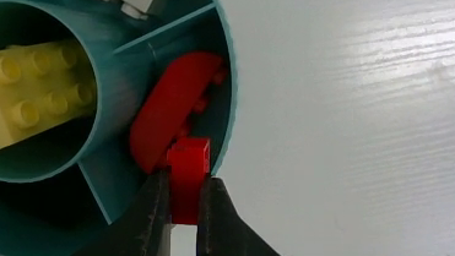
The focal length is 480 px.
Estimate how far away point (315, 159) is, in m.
0.273
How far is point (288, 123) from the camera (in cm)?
27.1
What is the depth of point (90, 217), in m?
0.235
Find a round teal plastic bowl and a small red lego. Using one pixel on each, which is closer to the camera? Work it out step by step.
Round teal plastic bowl: pixel (30, 202), depth ≈ 23.3 cm
Small red lego: pixel (188, 156), depth ≈ 14.0 cm
Depths: 14.0 < 23.3
Answer: small red lego
